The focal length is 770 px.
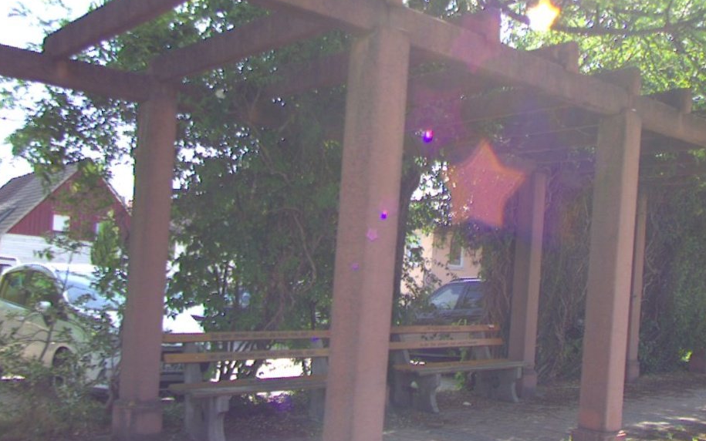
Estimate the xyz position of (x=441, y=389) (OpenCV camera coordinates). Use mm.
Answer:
(1052, 1934, 8970)

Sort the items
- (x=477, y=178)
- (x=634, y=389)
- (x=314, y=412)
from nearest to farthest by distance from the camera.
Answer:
(x=314, y=412) < (x=477, y=178) < (x=634, y=389)

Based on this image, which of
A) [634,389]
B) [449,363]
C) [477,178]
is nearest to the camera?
[449,363]

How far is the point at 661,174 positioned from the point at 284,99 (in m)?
7.92

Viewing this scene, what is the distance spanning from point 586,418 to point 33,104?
232 inches

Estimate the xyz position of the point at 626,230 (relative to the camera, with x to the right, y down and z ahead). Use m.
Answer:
(3.97, 0.15, 11.27)

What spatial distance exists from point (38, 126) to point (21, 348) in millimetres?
1757

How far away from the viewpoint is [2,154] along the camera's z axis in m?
5.87

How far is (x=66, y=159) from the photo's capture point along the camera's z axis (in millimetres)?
5625

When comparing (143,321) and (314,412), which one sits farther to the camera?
(314,412)

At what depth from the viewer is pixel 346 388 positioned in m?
8.19

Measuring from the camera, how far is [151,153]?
21.2 feet

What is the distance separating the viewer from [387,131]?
7782 mm

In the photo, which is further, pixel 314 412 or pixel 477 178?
pixel 477 178

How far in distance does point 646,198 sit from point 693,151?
2.37m

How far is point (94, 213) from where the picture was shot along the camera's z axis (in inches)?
252

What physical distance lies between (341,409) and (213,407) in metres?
1.54

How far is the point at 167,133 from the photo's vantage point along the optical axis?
6.16 m

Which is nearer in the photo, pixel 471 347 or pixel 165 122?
pixel 165 122

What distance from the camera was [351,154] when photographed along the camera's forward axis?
7.46 metres

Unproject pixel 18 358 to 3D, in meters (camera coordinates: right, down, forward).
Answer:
(-2.67, 1.06, 5.97)

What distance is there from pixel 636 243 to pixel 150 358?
7.99 m

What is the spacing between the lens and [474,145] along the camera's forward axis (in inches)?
345
